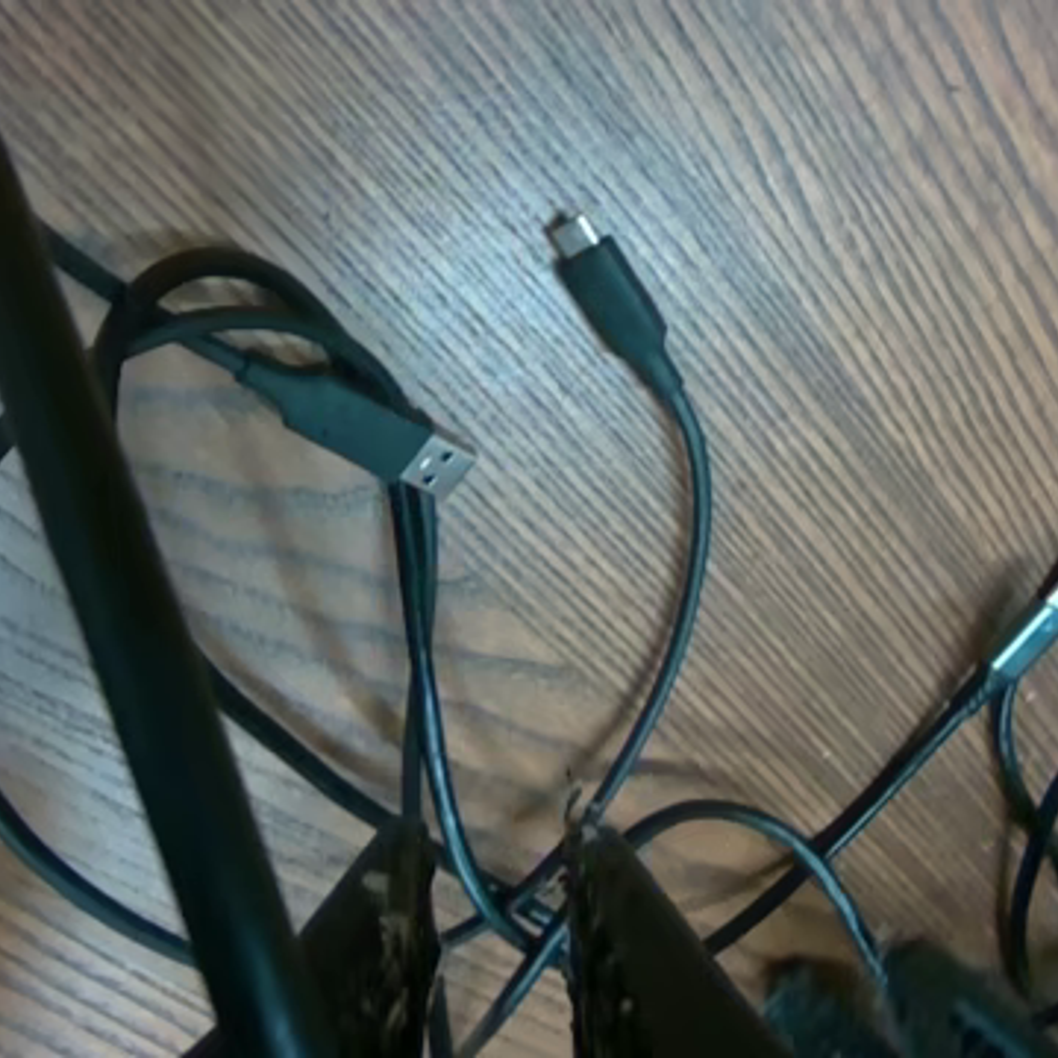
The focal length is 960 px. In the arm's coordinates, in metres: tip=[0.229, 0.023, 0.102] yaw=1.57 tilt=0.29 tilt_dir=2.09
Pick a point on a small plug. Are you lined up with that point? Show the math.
Small plug: at (583, 242)
Spot straight below the gripper: (376, 529)
Offset right in the picture ≈ 0.043 m
Offset up in the picture ≈ 0.057 m
Picture right, in the arm's axes = (cos(yaw), sin(yaw)) = (cos(1.57), sin(1.57)) = (0.001, 1.000)
Picture up, in the arm's axes = (-sin(yaw), cos(yaw)) = (-1.000, 0.001)
Move = offset right * picture right + offset up * picture up = 0.043 * (0.001, 1.000) + 0.057 * (-1.000, 0.001) = (-0.057, 0.043) m
Goal = tip + move = (0.229, 0.023) + (-0.057, 0.043) = (0.172, 0.066) m
Distance to move = sqrt((-0.057)^2 + 0.043^2) = 0.071 m
Lined up (within 0.02 m)? 0.071 >= 0.02, so no
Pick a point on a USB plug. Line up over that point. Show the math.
USB plug: at (424, 465)
Spot straight below the gripper: (376, 529)
Offset right in the picture ≈ 0.010 m
Offset up in the picture ≈ 0.014 m
Picture right, in the arm's axes = (cos(yaw), sin(yaw)) = (cos(1.57), sin(1.57)) = (0.001, 1.000)
Picture up, in the arm's axes = (-sin(yaw), cos(yaw)) = (-1.000, 0.001)
Move = offset right * picture right + offset up * picture up = 0.010 * (0.001, 1.000) + 0.014 * (-1.000, 0.001) = (-0.014, 0.010) m
Goal = tip + move = (0.229, 0.023) + (-0.014, 0.010) = (0.215, 0.033) m
Distance to move = sqrt((-0.014)^2 + 0.010^2) = 0.017 m
Lined up already (within 0.02 m)? 0.017 < 0.02, so yes
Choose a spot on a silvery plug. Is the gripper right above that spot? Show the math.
Silvery plug: at (1041, 624)
Spot straight below the gripper: (376, 529)
Offset right in the picture ≈ 0.172 m
Offset up in the picture ≈ -0.038 m
Picture right, in the arm's axes = (cos(yaw), sin(yaw)) = (cos(1.57), sin(1.57)) = (0.001, 1.000)
Picture up, in the arm's axes = (-sin(yaw), cos(yaw)) = (-1.000, 0.001)
Move = offset right * picture right + offset up * picture up = 0.172 * (0.001, 1.000) + (-0.038) * (-1.000, 0.001) = (0.038, 0.172) m
Goal = tip + move = (0.229, 0.023) + (0.038, 0.172) = (0.267, 0.195) m
Distance to move = sqrt(0.038^2 + 0.172^2) = 0.176 m
Lined up (within 0.02 m)? 0.176 >= 0.02, so no
